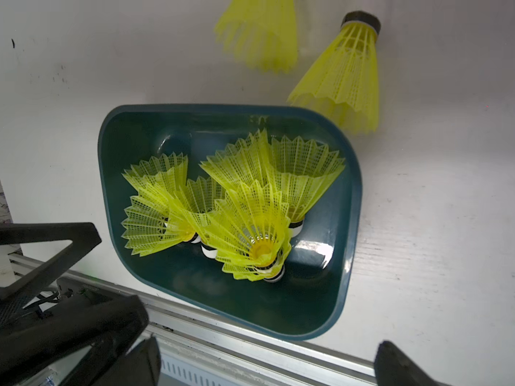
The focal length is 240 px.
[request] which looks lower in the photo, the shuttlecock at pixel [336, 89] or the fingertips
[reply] the fingertips
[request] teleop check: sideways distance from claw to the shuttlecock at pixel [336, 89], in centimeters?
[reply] 4.5 right
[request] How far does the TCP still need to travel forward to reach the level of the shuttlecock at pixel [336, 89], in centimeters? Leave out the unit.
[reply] 10.0
